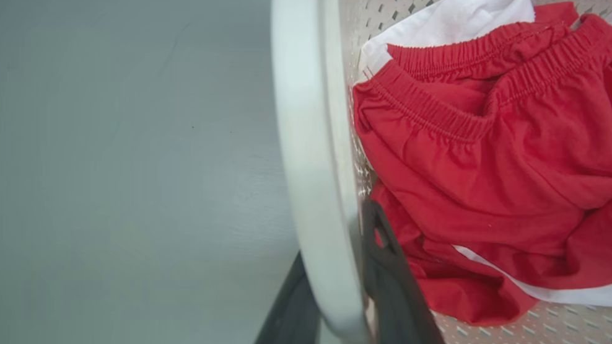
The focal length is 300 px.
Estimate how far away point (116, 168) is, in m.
0.21
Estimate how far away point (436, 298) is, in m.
0.17
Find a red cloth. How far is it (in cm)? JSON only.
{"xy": [540, 167], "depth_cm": 16.9}
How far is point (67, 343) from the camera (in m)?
0.21
